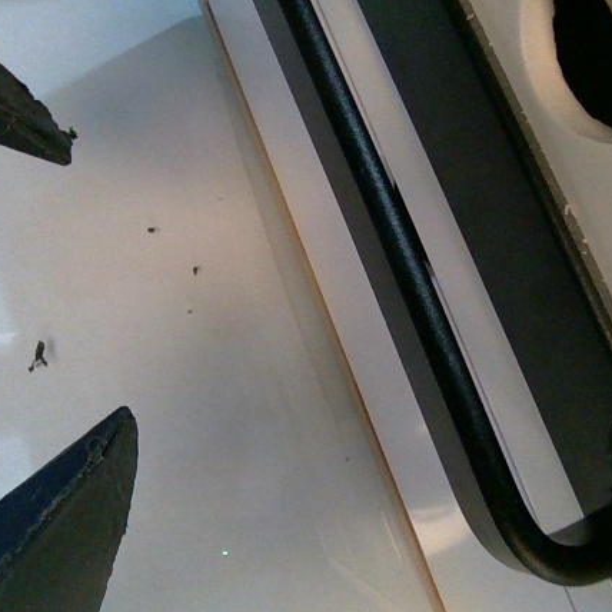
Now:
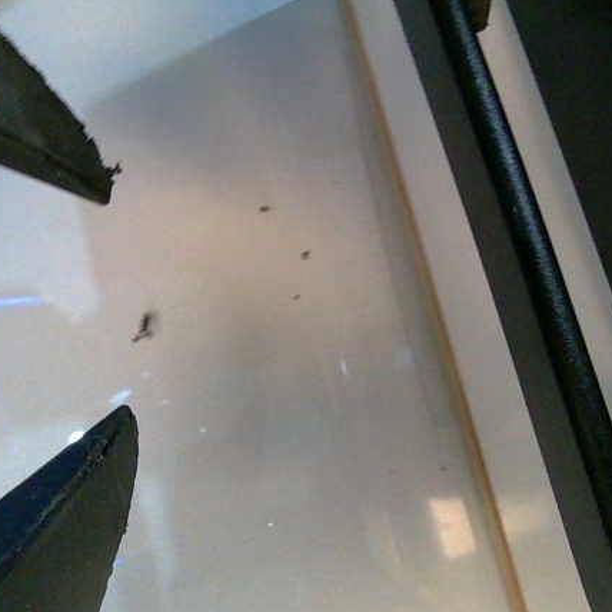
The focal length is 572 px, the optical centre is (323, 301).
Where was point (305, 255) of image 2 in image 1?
[195, 270]
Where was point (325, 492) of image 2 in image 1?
[235, 496]
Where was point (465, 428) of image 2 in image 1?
[365, 418]
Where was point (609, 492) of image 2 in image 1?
on the gripper
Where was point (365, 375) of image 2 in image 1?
[265, 379]
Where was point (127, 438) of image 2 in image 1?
on the gripper
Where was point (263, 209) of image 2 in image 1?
[152, 230]
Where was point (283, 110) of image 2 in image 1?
[164, 134]
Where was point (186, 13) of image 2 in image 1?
[60, 47]
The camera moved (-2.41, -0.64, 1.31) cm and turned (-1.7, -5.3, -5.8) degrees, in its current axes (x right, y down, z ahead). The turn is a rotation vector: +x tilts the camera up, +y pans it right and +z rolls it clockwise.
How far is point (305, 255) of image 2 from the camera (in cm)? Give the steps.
In image 1: (195, 270)
Lens distortion: small
Without the rotation = (195, 270) rotated by (1.7, 5.3, 5.8) degrees = (254, 244)
Shift in x = 254 − 305 = -51 px
Pixels from centre = 254 − 323 = -69 px
Depth = (focal length × move right − pixels from centre × move ahead) ÷ shift = (572 × (-2.41) − (-69) × 1.31) ÷ (-51) = (-1378.52 − (-90.39)) ÷ (-51) = -1288.13 ÷ (-51) = 25.3 cm
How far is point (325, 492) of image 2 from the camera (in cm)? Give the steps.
In image 1: (235, 496)
Lens distortion: small
Without the rotation = (235, 496) rotated by (1.7, 5.3, 5.8) degrees = (271, 468)
Shift in x = 271 − 325 = -54 px
Pixels from centre = 271 − 323 = -52 px
Depth = (focal length × move right − pixels from centre × move ahead) ÷ shift = (572 × (-2.41) − (-52) × 1.31) ÷ (-54) = (-1378.52 − (-68.12)) ÷ (-54) = -1310.4 ÷ (-54) = 24.3 cm
